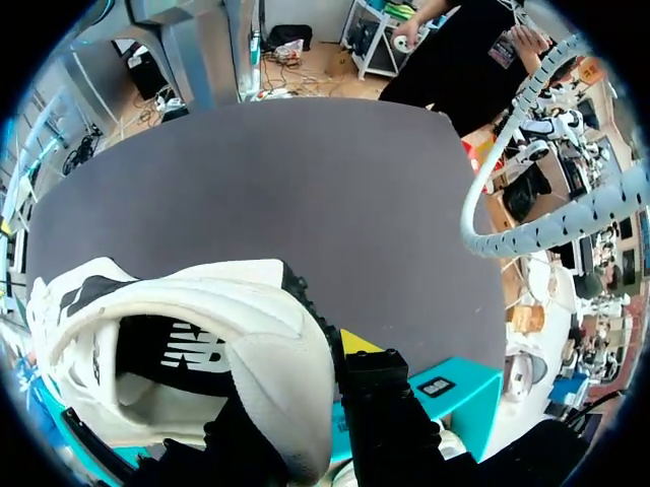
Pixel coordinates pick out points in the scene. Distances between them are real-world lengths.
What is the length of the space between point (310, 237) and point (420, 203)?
246mm

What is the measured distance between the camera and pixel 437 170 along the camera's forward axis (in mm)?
442

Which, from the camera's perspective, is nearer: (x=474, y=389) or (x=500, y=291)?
(x=474, y=389)

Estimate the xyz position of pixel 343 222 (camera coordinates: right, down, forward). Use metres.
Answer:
(0.036, -0.046, 0.373)

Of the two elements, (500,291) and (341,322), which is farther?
(500,291)

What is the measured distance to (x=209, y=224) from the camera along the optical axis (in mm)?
332

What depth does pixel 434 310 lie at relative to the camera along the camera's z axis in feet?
1.224

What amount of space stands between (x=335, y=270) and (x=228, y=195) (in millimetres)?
230

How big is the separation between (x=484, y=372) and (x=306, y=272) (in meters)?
0.373

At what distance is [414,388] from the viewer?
296 millimetres

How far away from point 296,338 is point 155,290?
5.8 cm

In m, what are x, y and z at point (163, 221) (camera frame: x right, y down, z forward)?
(-0.297, -0.050, 0.316)

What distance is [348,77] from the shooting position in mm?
1462

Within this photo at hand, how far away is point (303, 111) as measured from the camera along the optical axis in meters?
0.409

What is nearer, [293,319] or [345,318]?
[293,319]

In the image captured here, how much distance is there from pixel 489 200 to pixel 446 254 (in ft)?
5.372

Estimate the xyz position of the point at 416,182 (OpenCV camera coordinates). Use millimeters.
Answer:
(205, -146, 422)

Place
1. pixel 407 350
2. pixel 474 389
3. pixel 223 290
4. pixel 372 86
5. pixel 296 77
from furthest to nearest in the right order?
pixel 372 86 → pixel 296 77 → pixel 407 350 → pixel 474 389 → pixel 223 290

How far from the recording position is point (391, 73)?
4.666 feet

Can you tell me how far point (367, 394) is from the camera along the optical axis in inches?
2.52

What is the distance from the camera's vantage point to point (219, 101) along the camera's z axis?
607 mm

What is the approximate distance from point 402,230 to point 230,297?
372mm

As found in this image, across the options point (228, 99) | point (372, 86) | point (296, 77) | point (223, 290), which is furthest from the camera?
point (372, 86)
